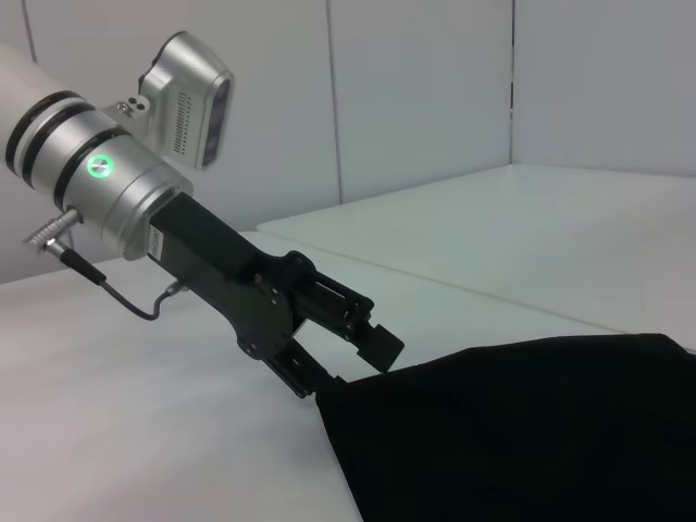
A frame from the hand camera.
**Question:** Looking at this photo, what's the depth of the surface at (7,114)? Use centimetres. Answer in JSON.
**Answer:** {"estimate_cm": 35.1}

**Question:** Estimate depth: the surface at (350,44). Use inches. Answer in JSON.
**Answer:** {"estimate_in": 38.5}

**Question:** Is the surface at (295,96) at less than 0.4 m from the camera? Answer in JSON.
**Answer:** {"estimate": false}

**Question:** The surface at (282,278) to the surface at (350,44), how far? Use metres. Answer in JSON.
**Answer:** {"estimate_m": 0.713}

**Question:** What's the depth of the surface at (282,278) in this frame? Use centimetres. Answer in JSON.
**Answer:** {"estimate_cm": 34.7}

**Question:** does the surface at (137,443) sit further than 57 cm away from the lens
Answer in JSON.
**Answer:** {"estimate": false}

